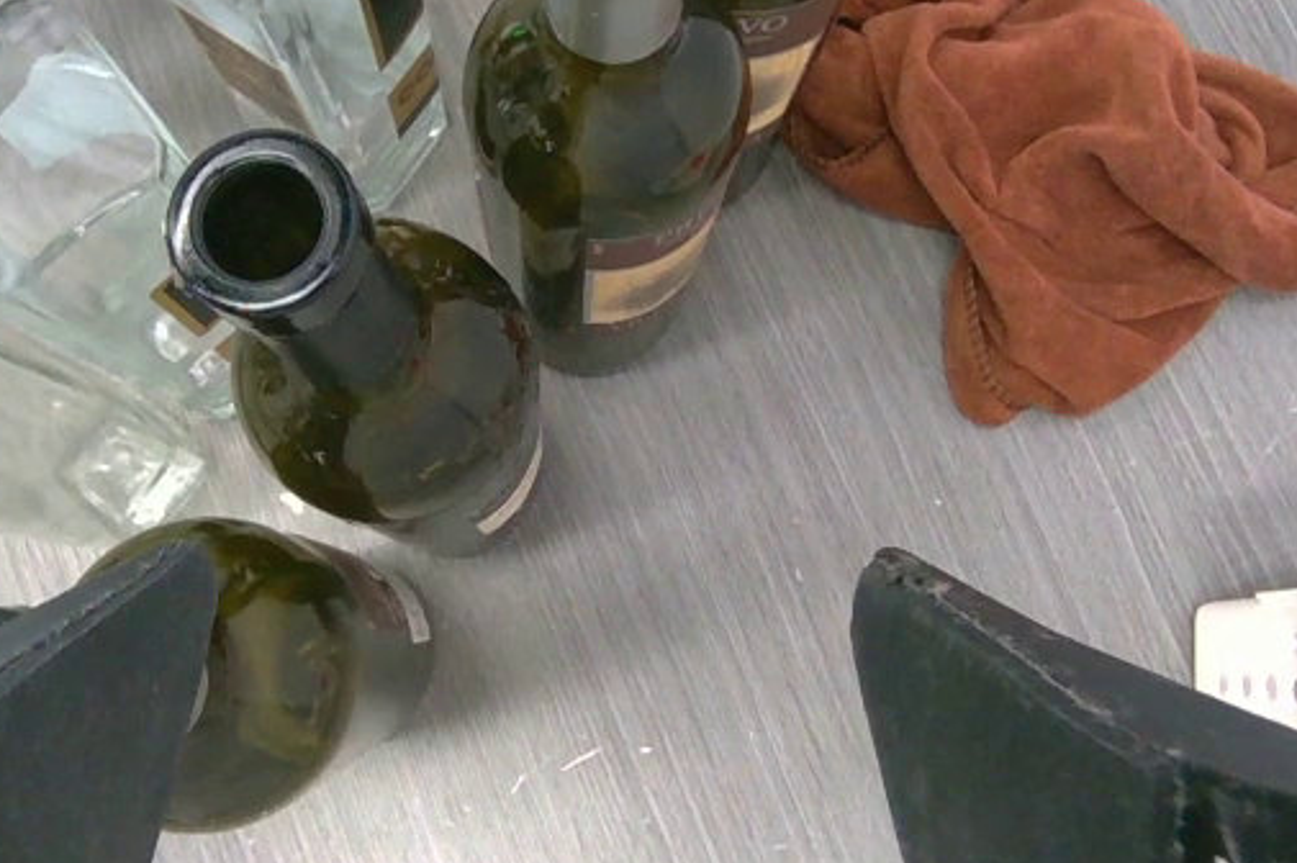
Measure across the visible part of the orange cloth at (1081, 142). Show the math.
Physical size ≈ 14.4 cm
Opposite edges: (946, 342), (1165, 19)
Size in pixels = sqrt((1165 - 946)^2 + (342 - 19)^2) = 390 px
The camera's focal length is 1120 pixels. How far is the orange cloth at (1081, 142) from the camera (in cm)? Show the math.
Depth = focal length * physical size / size in pixels = 1120 * 14.4 / 390 = 41.4 cm
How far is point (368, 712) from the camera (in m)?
0.29
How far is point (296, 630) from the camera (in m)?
0.25
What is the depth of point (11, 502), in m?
0.32
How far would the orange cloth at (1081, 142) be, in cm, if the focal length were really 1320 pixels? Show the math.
Depth = focal length * physical size / size in pixels = 1320 * 14.4 / 390 = 48.7 cm
